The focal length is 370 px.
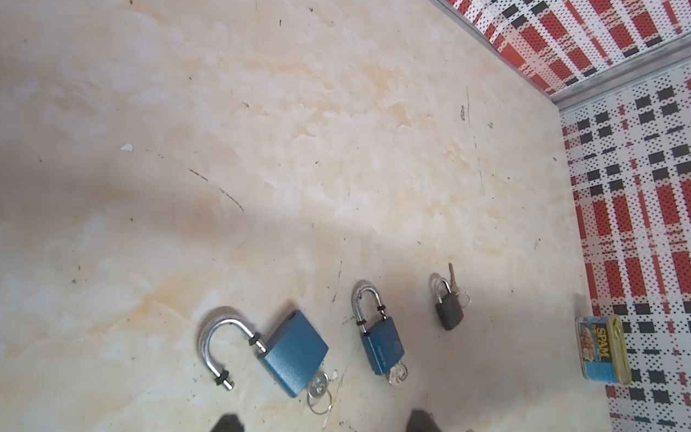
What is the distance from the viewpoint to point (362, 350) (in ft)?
1.070

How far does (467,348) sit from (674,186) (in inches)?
22.15

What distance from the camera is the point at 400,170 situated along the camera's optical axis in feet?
1.362

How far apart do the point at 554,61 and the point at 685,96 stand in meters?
0.225

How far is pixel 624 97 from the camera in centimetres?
78.1

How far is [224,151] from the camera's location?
10.94 inches

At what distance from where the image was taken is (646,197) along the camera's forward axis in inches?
28.76

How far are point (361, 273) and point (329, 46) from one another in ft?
0.714

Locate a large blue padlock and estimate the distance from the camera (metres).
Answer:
(295, 354), 0.264 metres

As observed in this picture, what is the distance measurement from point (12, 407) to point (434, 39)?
21.94 inches

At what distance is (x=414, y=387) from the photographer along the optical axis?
14.14 inches

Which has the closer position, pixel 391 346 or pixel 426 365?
pixel 391 346

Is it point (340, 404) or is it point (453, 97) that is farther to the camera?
point (453, 97)

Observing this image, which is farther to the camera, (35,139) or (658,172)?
(658,172)

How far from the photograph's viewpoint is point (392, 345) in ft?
1.091

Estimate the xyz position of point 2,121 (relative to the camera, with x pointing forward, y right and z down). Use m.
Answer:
(0.193, -0.189, -0.048)

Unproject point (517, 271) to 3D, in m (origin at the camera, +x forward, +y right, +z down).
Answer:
(0.547, 0.247, 0.077)

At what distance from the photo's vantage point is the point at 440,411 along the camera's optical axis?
14.78 inches
